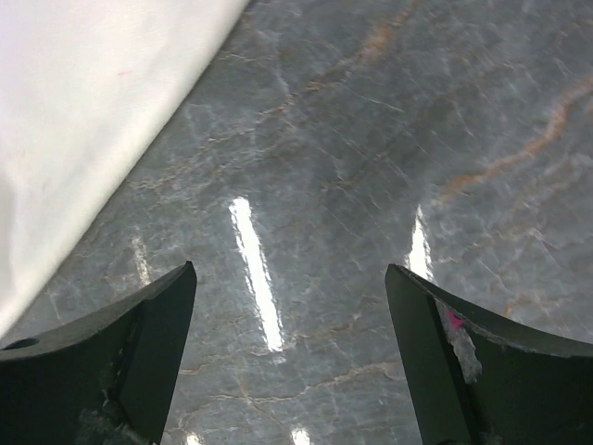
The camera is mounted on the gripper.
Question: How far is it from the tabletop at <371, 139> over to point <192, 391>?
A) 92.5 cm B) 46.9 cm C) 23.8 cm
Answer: C) 23.8 cm

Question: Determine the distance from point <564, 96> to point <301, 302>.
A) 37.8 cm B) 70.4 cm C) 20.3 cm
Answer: C) 20.3 cm

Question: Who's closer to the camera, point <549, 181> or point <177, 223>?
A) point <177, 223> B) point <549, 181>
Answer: B) point <549, 181>

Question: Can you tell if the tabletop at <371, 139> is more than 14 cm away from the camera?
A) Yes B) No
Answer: A) Yes

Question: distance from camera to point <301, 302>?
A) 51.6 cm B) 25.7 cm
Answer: B) 25.7 cm

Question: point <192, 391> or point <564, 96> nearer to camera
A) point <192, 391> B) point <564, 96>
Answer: B) point <564, 96>

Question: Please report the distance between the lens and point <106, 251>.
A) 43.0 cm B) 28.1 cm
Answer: B) 28.1 cm

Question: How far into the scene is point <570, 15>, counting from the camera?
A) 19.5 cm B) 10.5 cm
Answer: A) 19.5 cm

